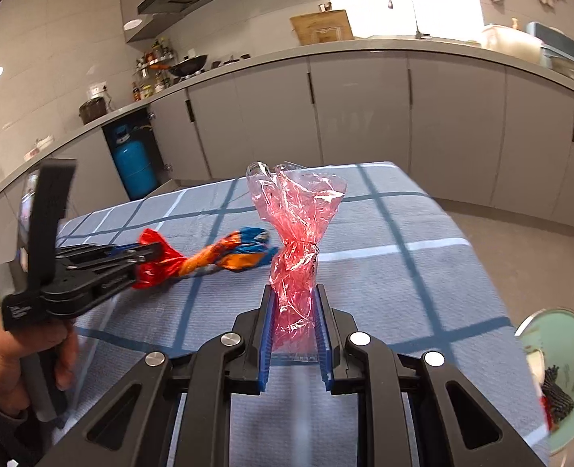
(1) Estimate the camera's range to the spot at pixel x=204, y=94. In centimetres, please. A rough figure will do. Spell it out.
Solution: One hundred twenty-one centimetres
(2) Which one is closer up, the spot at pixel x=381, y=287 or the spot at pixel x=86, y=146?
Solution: The spot at pixel x=381, y=287
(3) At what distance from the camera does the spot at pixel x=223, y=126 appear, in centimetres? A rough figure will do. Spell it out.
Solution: One hundred thirty centimetres
